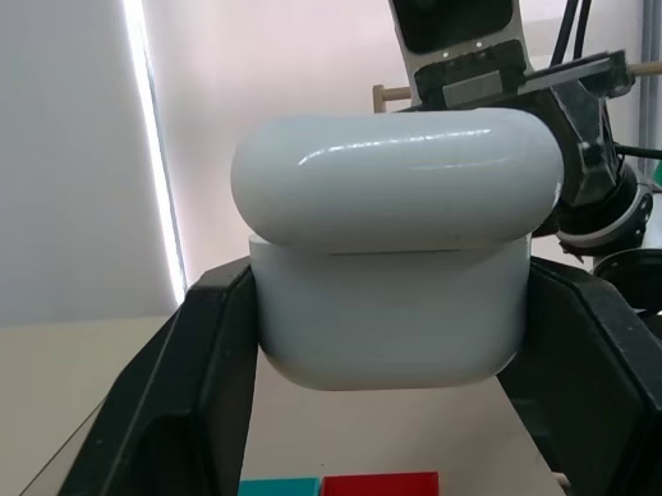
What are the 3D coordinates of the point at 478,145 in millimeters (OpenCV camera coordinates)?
(22, -15, 73)

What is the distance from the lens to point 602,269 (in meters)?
0.34

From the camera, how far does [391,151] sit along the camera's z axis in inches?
2.89

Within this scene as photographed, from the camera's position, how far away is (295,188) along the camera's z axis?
0.243ft

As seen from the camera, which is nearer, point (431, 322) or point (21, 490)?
point (431, 322)

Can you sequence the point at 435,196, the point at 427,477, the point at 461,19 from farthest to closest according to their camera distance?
the point at 427,477, the point at 461,19, the point at 435,196

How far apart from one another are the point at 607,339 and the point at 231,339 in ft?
0.17

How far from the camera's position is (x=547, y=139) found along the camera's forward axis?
7.5cm

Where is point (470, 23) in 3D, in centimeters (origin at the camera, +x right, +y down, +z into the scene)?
(4.6, -7.4, 16.4)

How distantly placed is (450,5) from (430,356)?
4.91 inches

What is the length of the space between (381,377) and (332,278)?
0.069 feet

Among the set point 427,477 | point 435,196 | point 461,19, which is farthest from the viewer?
point 427,477

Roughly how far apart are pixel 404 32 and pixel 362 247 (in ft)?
0.39

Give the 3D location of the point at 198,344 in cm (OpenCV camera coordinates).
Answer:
(-1.8, 1.3, 6.9)

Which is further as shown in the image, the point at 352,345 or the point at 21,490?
the point at 21,490

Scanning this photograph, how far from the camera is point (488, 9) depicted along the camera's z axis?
161 mm

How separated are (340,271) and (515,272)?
30 millimetres

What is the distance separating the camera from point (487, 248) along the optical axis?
84 millimetres

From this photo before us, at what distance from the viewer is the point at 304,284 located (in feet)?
0.28

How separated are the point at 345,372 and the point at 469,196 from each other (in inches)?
1.53

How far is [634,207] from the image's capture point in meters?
0.31

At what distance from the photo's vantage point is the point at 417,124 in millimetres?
76

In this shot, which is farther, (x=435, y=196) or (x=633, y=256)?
(x=633, y=256)
